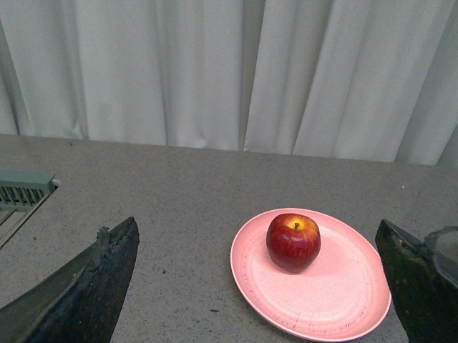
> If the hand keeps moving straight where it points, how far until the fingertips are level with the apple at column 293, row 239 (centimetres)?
21.7 cm.
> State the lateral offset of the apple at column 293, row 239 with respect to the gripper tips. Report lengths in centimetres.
Right by 7.9 cm.
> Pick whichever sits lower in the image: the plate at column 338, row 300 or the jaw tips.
The plate at column 338, row 300.
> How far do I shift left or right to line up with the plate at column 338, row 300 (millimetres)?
Right by 140 mm.
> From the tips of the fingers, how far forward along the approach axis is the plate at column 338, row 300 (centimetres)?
17.2 cm.
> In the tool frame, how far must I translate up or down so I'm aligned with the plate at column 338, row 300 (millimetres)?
Down by 275 mm.
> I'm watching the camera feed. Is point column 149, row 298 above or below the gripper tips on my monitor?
Below.
